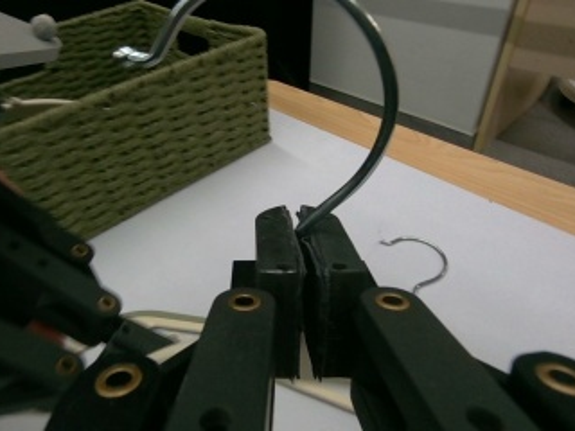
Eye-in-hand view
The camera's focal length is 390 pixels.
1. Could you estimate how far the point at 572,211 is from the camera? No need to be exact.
That's 15 in.
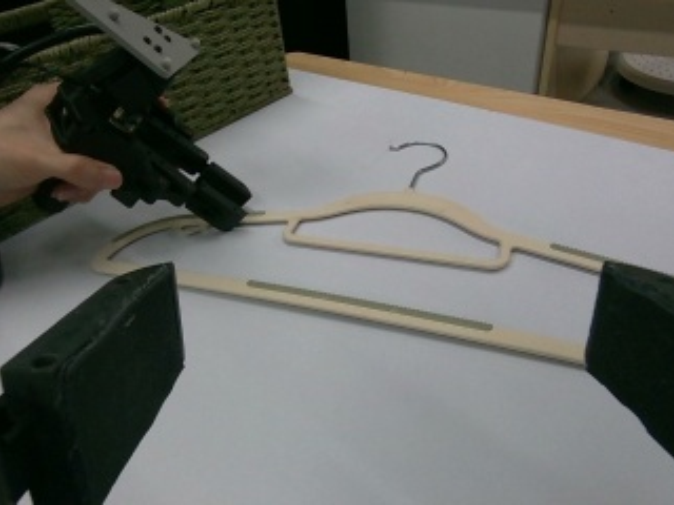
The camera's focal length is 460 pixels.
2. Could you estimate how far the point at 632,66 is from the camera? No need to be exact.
That's 63 in.
